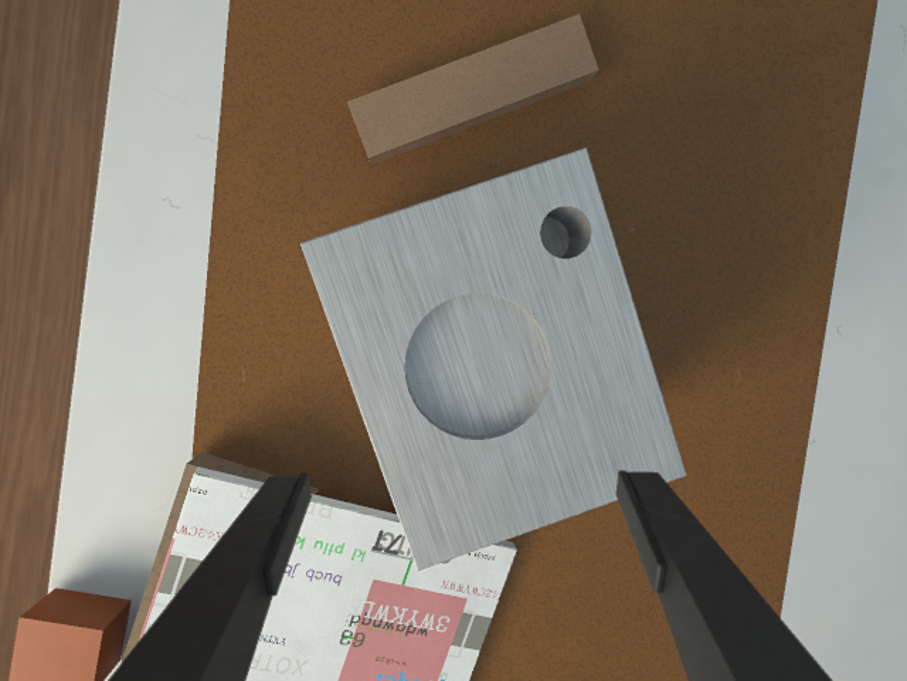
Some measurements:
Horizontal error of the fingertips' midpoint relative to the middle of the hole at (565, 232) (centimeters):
6.6
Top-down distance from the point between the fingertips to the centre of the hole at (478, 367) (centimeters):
1.8
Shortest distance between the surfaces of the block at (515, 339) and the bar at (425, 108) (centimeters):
3.1
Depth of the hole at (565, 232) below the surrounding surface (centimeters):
2.6
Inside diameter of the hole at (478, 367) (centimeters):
4.4
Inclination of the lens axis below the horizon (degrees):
84
